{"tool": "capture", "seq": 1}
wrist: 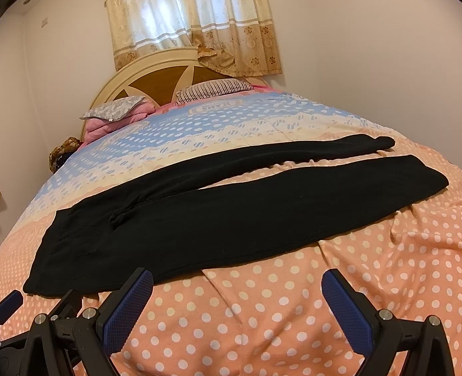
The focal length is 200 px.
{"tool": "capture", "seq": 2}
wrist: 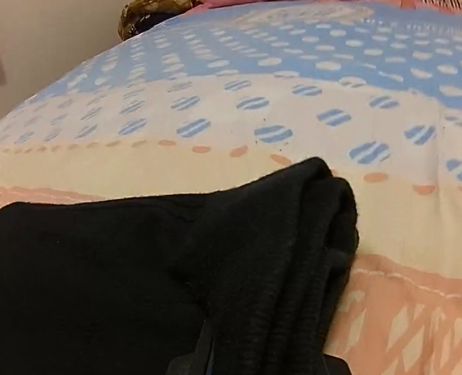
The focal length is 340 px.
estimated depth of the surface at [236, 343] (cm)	9
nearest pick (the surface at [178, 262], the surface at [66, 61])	surface at [178, 262]
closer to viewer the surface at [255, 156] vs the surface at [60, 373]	surface at [60, 373]
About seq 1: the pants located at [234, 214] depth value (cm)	27
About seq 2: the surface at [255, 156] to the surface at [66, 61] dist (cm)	162
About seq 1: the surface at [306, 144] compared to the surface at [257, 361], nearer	surface at [257, 361]
